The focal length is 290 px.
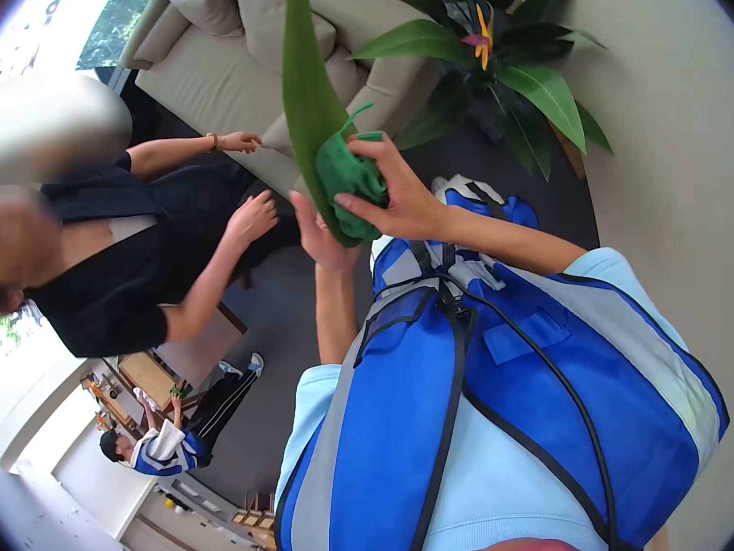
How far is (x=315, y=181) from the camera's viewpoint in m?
0.295

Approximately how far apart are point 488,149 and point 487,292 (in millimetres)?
1196

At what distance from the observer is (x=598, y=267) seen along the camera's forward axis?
261 mm

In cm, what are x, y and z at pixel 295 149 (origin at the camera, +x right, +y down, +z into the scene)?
(-7.3, -12.7, 26.4)

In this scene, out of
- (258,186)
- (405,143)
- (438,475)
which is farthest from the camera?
(258,186)

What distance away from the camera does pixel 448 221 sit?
12.87 inches

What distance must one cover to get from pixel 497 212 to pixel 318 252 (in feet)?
1.012

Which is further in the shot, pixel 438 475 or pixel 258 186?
pixel 258 186

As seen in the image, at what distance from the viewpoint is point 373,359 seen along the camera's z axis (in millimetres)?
283

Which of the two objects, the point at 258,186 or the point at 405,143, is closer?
the point at 405,143

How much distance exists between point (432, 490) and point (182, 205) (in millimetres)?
698

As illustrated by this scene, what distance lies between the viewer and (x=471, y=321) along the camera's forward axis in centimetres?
25.3

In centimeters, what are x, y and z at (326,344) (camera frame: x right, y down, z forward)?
(-6.2, 10.5, 42.9)

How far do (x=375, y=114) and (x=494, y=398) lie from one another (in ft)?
2.364

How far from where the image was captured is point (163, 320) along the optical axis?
490mm

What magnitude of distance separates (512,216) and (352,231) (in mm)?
264

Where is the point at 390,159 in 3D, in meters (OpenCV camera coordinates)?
(0.024, -0.120, 0.282)

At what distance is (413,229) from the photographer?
0.318 meters

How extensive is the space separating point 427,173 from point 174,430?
7.363 ft

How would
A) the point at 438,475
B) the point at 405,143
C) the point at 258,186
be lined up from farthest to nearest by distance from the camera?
1. the point at 258,186
2. the point at 405,143
3. the point at 438,475

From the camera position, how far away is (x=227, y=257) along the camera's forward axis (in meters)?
0.562

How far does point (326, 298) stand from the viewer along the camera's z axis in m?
0.399
